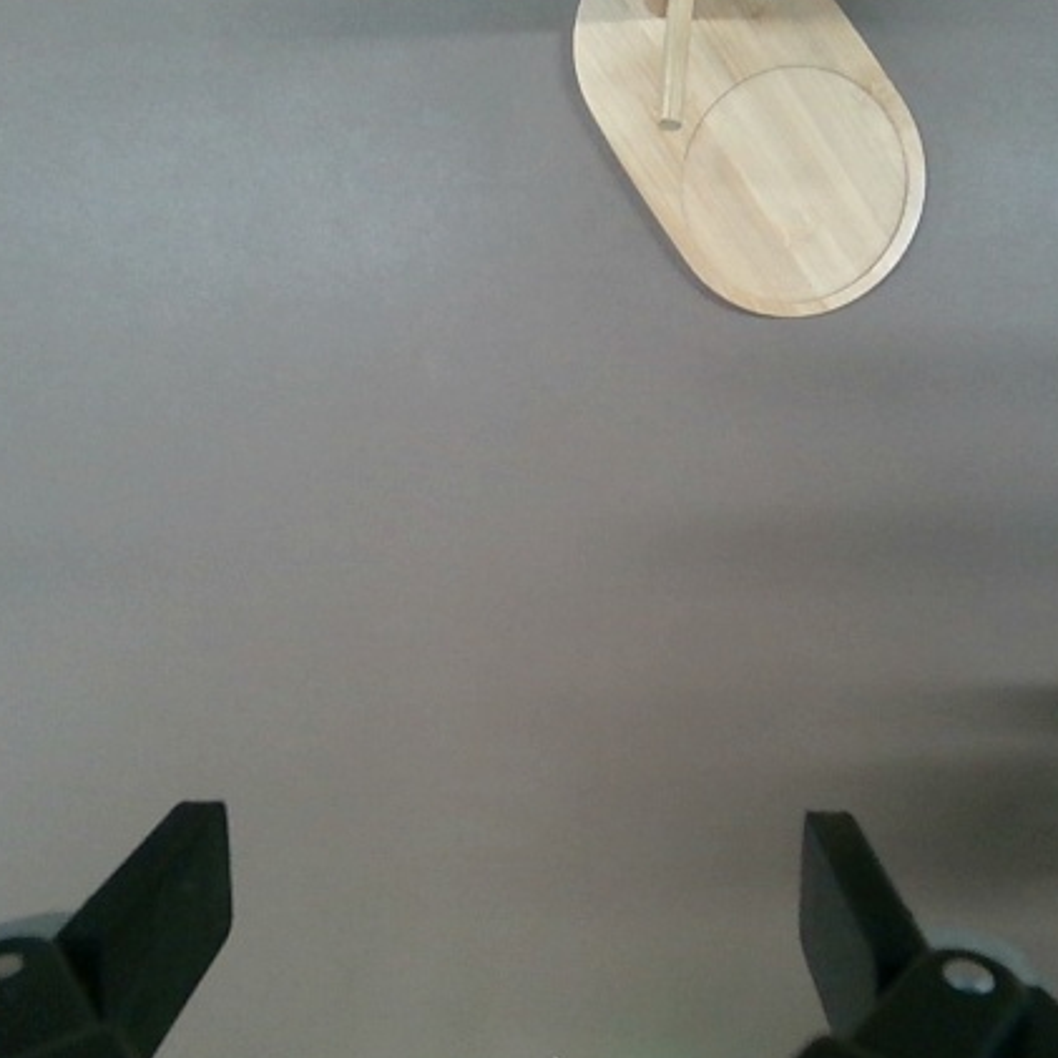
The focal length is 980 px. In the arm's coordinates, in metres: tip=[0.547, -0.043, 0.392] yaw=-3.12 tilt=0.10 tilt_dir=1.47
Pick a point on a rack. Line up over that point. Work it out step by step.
Rack: at (772, 162)
Spot straight below the gripper: (568, 475)
Error right in the image ≈ 0.111 m
Error up in the image ≈ 0.168 m
Image right, in the arm's axes = (cos(yaw), sin(yaw)) = (cos(-3.12), sin(-3.12)) = (-1.000, -0.022)
Image up, in the arm's axes = (-sin(yaw), cos(yaw)) = (0.022, -1.000)
Move = error right · image right + error up · image up = 0.111 · (-1.000, -0.022) + 0.168 · (0.022, -1.000) = (-0.107, -0.170) m
Goal = tip + move = (0.547, -0.043) + (-0.107, -0.170) = (0.440, -0.213) m
Distance to move = √((-0.107)² + (-0.170)²) = 0.201 m
Lined up before the move (within 0.02 m)? 0.201 ≥ 0.02, so no
